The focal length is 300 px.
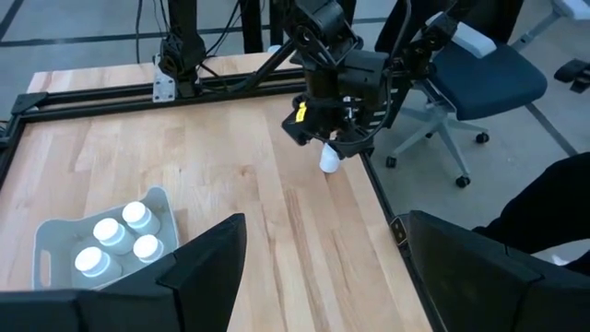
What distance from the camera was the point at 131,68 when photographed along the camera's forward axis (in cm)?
78.6

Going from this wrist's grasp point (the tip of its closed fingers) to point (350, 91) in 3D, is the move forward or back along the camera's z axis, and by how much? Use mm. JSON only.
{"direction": "forward", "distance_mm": 321}

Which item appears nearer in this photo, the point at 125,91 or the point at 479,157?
the point at 125,91

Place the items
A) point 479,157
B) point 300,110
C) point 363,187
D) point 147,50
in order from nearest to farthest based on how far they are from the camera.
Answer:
point 300,110 < point 363,187 < point 479,157 < point 147,50

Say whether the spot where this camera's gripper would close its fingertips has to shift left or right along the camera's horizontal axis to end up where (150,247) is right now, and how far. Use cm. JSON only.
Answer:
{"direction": "left", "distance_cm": 23.2}

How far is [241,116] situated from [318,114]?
29.5 centimetres

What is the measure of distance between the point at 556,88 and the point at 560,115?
11.74 inches

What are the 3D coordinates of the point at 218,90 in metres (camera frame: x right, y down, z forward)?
(-0.195, -0.195, 0.743)

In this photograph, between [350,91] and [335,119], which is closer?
[350,91]

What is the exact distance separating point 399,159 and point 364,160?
1161 mm

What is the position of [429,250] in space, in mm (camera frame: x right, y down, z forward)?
(40, 25, 91)

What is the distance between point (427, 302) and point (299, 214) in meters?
0.267

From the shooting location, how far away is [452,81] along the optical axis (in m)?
1.311

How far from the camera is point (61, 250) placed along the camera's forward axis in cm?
47.4

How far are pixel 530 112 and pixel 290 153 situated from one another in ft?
7.099

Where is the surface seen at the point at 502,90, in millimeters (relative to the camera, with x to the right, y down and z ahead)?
(899, -342, 1292)

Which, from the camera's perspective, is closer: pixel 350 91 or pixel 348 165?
pixel 350 91

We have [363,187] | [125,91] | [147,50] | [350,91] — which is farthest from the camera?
[147,50]

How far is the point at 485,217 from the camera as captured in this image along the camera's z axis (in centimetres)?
154.1

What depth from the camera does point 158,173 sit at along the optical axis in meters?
0.613

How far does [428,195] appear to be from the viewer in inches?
63.18

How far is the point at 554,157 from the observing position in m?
1.820

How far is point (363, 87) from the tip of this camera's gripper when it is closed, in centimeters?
34.1

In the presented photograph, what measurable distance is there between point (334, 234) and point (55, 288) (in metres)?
0.447

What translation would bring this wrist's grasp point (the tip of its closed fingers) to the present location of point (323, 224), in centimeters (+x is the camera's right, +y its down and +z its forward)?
(3.9, 8.7, 46.1)

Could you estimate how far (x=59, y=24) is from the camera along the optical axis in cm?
230.6

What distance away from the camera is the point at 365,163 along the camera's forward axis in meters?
0.660
